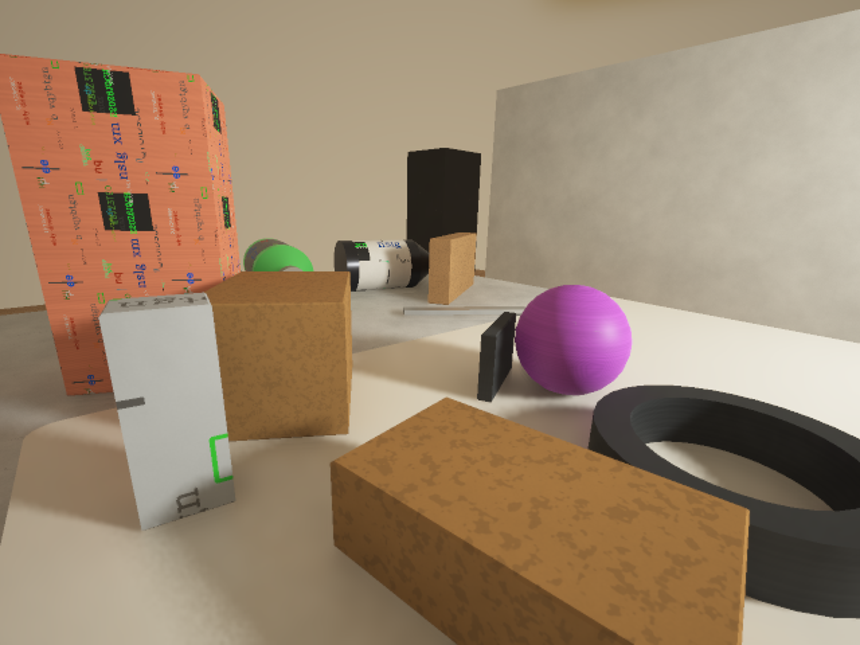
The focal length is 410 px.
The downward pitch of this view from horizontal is 16 degrees.
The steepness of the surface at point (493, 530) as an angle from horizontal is 0 degrees.
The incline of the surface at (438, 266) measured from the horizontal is 90 degrees.
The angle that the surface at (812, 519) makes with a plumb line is 90 degrees.
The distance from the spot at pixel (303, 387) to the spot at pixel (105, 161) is 15 cm.
